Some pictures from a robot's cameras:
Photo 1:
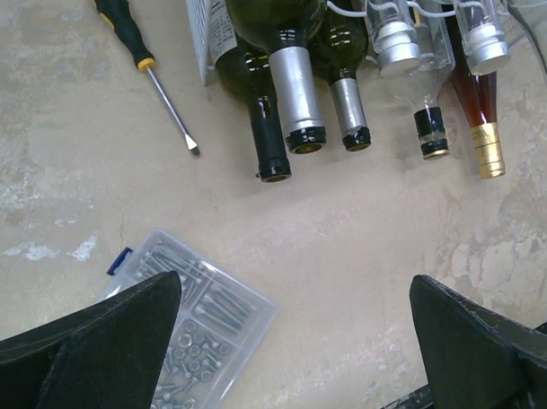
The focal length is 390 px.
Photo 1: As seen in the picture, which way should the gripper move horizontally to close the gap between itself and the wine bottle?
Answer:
right
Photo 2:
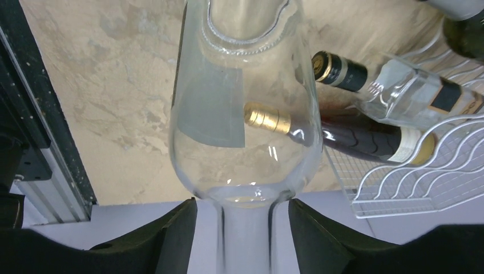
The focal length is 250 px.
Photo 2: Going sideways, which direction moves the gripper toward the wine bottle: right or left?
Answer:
right
